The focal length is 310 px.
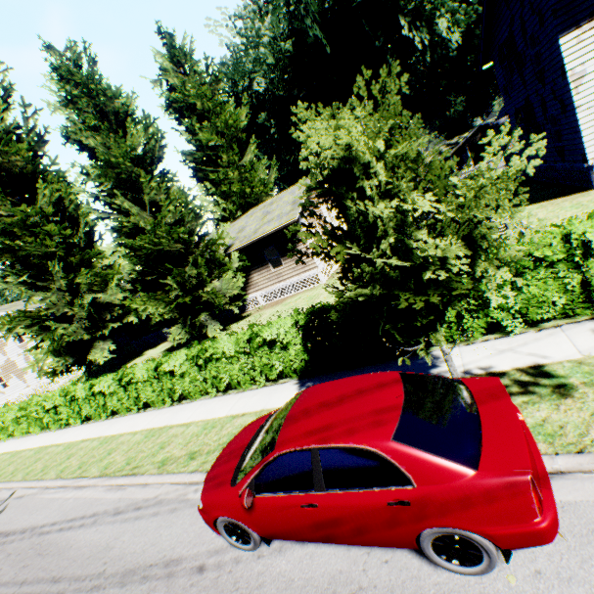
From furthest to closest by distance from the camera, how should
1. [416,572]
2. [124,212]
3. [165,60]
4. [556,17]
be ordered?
[165,60], [124,212], [556,17], [416,572]

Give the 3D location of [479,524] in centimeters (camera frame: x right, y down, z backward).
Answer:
(172, 215, -297)

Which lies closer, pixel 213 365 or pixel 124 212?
pixel 213 365

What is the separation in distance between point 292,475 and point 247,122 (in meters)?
29.1

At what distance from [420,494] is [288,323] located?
585cm

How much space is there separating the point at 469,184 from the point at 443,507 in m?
3.72

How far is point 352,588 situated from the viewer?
11.8 ft

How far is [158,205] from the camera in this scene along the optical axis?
62.9 ft

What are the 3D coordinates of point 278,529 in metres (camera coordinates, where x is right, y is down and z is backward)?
(-0.25, 3.10, -4.12)

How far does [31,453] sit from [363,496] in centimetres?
1689

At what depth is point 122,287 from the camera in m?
24.0

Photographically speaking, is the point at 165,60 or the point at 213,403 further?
the point at 165,60

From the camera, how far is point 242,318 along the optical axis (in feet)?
70.4

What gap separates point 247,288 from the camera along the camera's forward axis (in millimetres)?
22354

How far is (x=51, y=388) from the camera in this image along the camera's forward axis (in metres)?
29.5

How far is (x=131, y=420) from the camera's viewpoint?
11.9 metres

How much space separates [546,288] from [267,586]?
6797 millimetres

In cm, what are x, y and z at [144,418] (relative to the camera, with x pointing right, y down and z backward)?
(-571, 453, -1151)

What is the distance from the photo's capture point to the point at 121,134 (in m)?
16.9

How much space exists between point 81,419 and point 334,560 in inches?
617

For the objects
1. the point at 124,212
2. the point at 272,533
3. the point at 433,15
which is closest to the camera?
the point at 272,533

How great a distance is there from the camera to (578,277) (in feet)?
19.2

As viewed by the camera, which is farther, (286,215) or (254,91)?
(254,91)
